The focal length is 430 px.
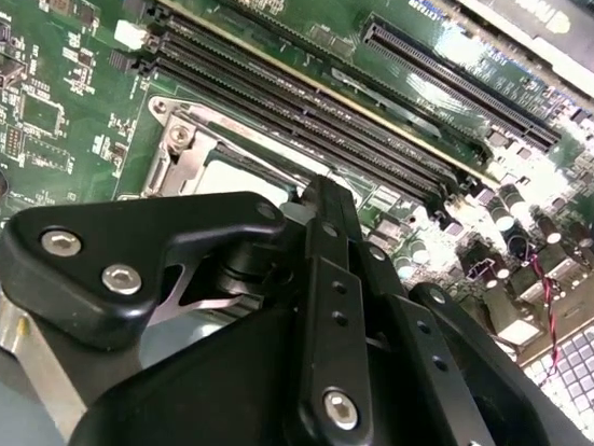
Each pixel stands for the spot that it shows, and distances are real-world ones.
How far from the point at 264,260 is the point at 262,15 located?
0.096 m

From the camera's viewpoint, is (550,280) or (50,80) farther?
(550,280)

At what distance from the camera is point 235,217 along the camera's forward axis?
104 millimetres

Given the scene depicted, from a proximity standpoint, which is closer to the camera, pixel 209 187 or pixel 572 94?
pixel 572 94

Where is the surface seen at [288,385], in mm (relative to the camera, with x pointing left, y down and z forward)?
(1, 27, 70)

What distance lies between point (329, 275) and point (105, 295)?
46mm

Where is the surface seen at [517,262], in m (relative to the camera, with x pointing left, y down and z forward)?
(-0.113, 0.020, 0.218)

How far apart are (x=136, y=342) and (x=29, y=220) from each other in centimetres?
2.8

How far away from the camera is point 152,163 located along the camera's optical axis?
7.54 inches

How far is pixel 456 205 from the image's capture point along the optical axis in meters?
0.183

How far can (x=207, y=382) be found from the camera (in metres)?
0.065

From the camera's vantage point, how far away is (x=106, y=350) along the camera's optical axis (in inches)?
2.80

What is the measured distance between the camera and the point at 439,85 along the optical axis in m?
0.159

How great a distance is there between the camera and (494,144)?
0.595 feet

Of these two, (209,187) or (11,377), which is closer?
(11,377)

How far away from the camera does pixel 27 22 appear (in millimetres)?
161

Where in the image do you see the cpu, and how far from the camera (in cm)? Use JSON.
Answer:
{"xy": [233, 175], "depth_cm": 18.7}

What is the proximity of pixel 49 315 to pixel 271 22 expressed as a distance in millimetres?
126
